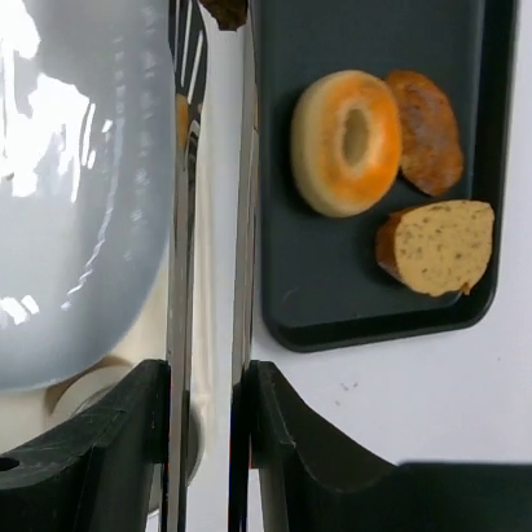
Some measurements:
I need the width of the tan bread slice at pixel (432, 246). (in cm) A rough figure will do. Approximately 7 centimeters.
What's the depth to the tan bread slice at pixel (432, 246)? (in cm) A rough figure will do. Approximately 41 centimeters.
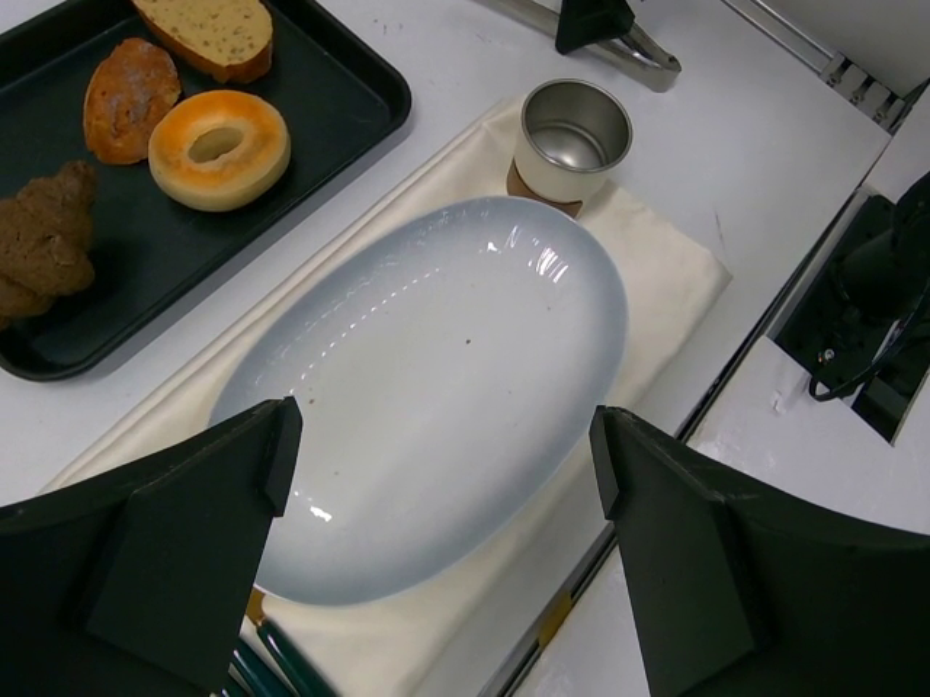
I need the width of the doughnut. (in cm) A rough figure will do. Approximately 9 centimeters.
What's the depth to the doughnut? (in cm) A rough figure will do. Approximately 40 centimeters.
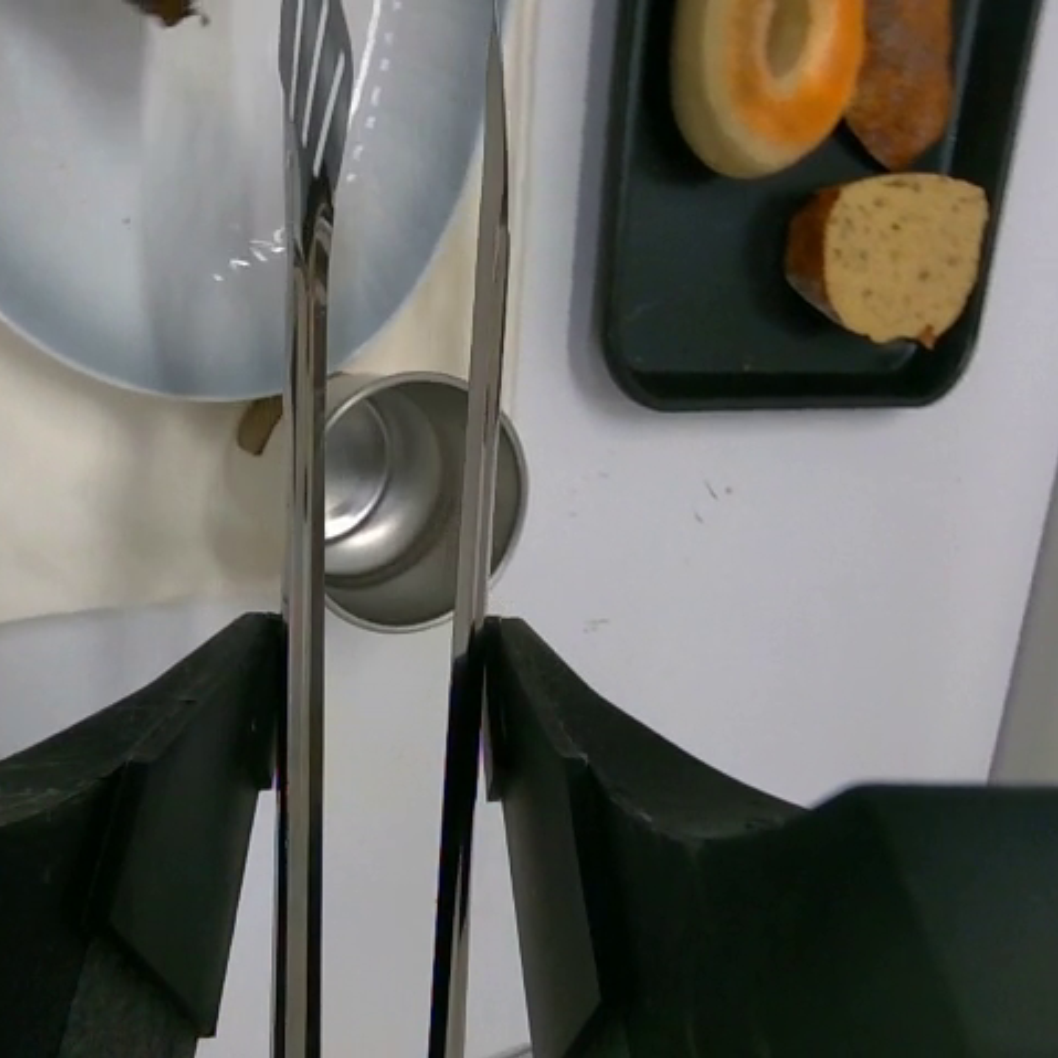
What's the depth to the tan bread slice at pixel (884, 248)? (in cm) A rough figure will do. Approximately 40 centimeters.
